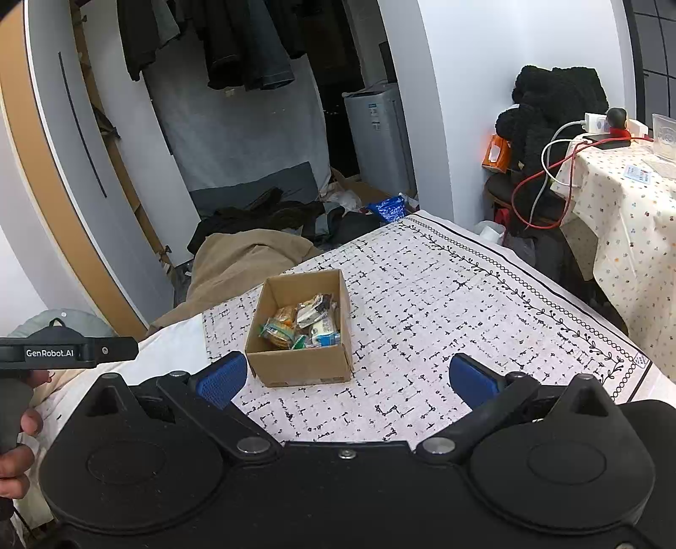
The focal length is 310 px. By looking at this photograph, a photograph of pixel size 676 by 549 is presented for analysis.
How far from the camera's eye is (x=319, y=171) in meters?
2.23

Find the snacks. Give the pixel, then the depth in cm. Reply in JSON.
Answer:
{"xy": [302, 325], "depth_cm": 57.0}

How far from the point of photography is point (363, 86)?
207.1 centimetres

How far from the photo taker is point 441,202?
1.22 meters

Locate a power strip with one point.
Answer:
[600, 122]

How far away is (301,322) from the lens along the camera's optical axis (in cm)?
57.0

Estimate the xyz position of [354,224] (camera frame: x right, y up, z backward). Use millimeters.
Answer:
(41, 294, -1770)

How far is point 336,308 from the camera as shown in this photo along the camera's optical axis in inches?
25.29

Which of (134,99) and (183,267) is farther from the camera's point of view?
(183,267)

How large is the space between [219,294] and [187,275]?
4.210 feet

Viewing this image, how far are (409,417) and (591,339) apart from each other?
345mm

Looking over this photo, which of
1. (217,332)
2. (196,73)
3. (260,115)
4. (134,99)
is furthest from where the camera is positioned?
(260,115)

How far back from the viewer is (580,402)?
0.07 metres

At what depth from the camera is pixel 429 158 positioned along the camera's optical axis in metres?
1.15

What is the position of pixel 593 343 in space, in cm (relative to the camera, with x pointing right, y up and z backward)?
(42.3, -11.4, -40.8)

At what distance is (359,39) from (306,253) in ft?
5.74

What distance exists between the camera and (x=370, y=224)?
5.582 ft

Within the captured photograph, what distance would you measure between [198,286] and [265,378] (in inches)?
26.90

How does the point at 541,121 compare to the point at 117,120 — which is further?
the point at 117,120
